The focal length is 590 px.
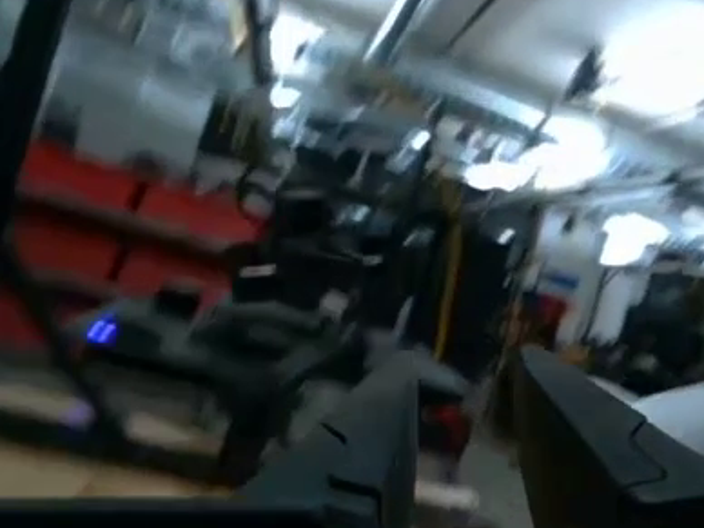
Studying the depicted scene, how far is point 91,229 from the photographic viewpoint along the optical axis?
247.4cm

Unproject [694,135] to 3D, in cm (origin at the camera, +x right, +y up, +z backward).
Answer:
(261.7, 98.7, -433.0)

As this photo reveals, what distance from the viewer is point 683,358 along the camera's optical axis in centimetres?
439.7

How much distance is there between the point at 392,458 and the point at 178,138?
14.507 feet

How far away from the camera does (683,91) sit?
3.92 m

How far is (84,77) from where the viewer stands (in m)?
4.16

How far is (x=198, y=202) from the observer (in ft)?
8.28

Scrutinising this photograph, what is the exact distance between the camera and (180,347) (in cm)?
112.9

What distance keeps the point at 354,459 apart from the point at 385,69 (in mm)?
4668

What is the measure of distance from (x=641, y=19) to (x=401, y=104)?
1.78 metres

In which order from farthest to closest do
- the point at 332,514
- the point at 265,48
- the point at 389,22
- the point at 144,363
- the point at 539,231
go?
the point at 539,231 → the point at 389,22 → the point at 265,48 → the point at 144,363 → the point at 332,514

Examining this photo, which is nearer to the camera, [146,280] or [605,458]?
[605,458]

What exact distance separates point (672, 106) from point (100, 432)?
448.2 cm

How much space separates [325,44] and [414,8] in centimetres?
80.3

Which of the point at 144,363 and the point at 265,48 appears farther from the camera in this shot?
the point at 265,48

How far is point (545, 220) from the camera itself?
5.11 m

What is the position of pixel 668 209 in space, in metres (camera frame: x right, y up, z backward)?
(2.715, 0.468, -4.869)

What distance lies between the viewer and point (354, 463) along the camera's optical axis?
0.07 m

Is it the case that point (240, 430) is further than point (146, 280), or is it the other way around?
point (146, 280)

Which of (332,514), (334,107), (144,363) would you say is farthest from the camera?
(334,107)

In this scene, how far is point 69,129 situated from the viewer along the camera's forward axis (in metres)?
4.11

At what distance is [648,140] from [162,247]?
381.3 centimetres

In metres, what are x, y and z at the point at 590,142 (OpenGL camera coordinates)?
(1.908, 0.971, -4.598)
